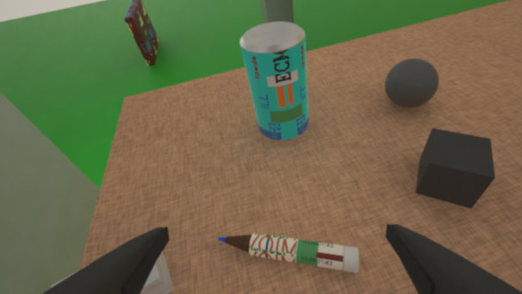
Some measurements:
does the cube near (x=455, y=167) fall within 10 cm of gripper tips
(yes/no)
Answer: No
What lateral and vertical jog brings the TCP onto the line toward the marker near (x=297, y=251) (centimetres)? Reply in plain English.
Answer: Move 1.7 cm to the right and 7.8 cm down.
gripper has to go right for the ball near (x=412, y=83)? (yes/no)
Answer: Yes
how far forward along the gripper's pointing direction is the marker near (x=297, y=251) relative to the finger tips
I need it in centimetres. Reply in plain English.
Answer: Roughly 8.9 cm.
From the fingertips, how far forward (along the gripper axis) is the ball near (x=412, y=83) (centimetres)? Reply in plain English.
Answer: That'd be 21.5 cm.
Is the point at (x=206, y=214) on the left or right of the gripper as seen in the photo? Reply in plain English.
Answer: Left, that's it.
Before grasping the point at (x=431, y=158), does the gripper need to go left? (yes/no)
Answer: No
